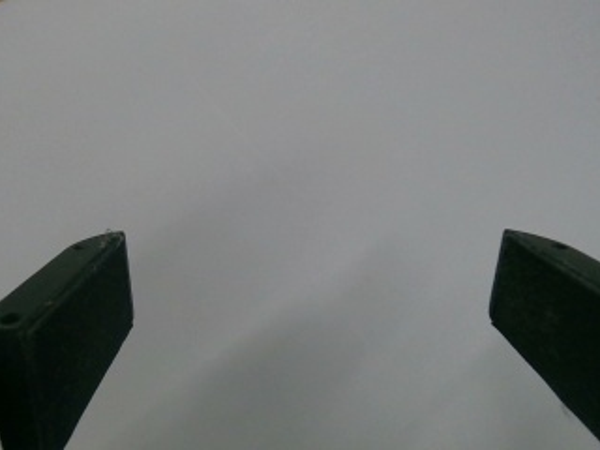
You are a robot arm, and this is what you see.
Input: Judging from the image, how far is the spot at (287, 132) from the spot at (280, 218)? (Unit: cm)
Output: 5.3 cm
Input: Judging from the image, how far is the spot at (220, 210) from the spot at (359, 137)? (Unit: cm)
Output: 7.6 cm
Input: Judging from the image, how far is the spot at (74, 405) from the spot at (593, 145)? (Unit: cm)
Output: 21.9 cm
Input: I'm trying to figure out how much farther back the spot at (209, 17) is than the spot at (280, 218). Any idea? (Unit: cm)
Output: 9.7 cm
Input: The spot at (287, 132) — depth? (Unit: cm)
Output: 20.1 cm
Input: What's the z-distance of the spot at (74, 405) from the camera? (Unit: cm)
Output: 6.8 cm
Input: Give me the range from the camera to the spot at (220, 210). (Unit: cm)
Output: 17.3 cm
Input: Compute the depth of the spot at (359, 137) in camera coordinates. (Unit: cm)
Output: 19.7 cm
